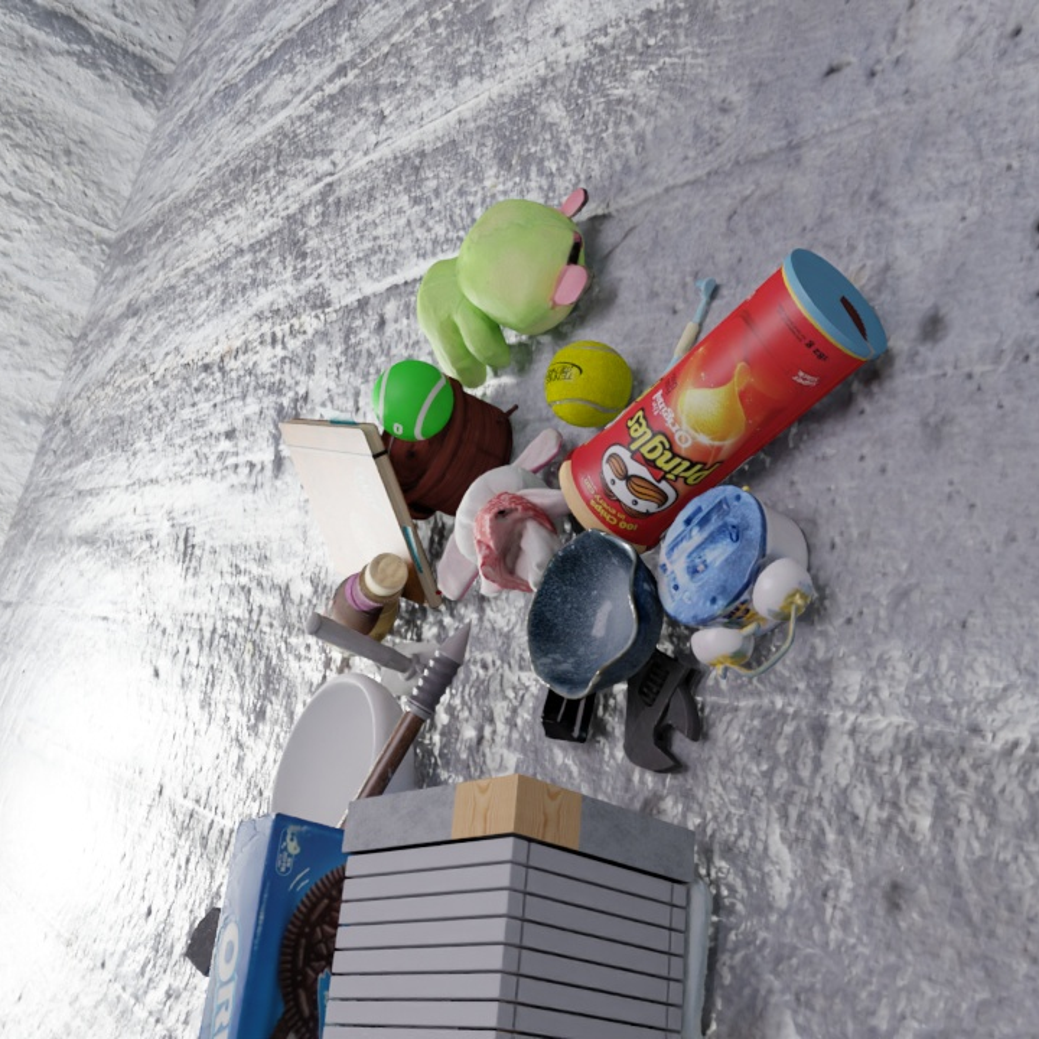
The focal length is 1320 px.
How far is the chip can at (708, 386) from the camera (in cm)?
84.3
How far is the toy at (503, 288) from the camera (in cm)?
114.2
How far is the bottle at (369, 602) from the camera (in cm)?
112.6
